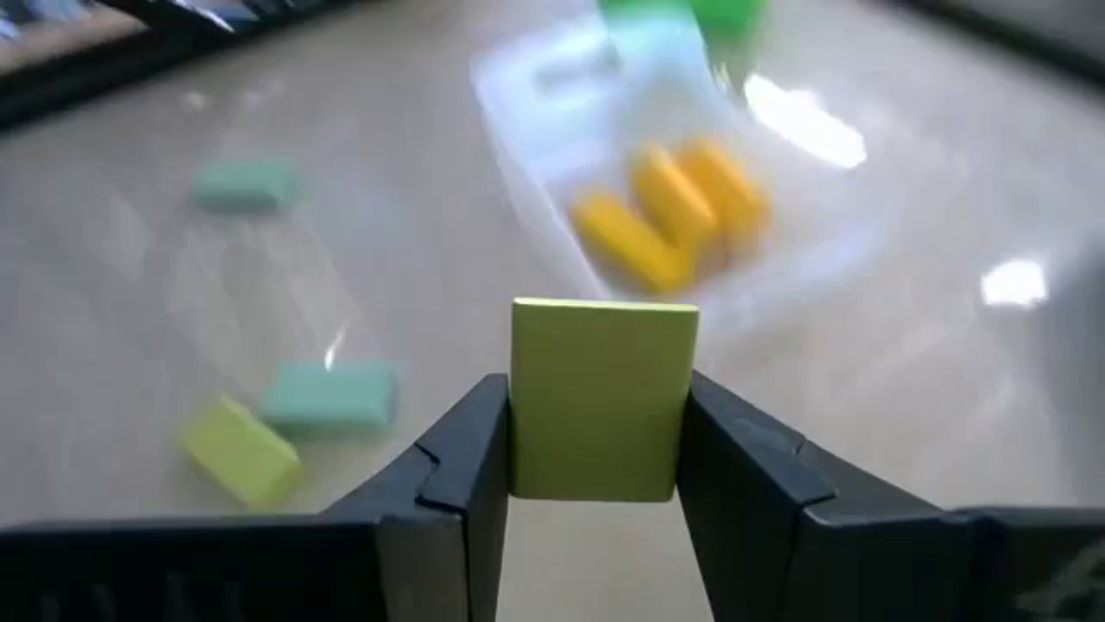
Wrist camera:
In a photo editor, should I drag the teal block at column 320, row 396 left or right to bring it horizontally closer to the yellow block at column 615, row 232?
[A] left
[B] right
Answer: [B] right
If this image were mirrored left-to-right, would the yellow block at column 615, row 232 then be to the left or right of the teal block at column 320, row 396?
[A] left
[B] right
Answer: [A] left
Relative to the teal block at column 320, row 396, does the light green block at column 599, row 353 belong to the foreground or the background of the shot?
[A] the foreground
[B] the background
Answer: [A] the foreground
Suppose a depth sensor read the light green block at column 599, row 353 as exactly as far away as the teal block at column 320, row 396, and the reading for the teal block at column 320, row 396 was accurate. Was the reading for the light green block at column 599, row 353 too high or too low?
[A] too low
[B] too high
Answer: [B] too high
